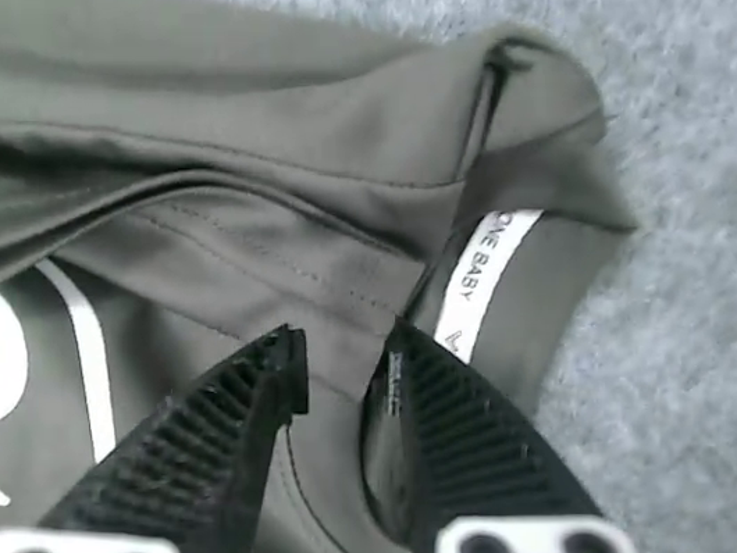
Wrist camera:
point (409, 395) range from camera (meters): 0.110
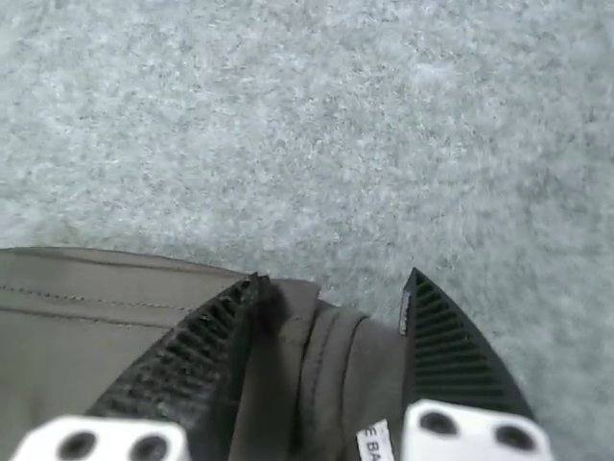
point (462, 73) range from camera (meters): 0.152
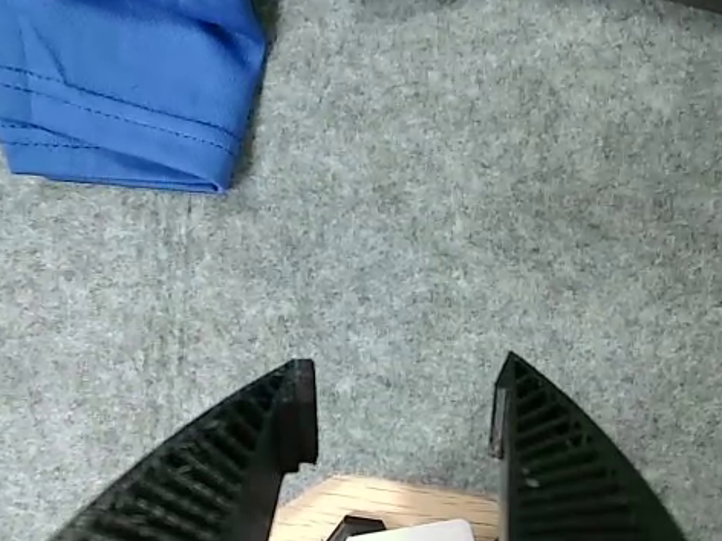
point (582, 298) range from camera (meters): 0.232
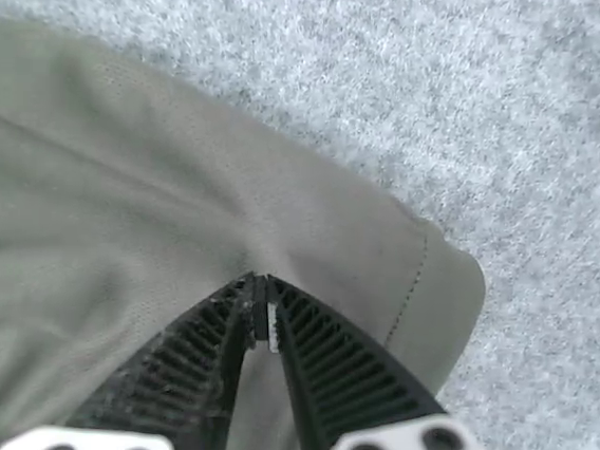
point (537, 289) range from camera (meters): 0.171
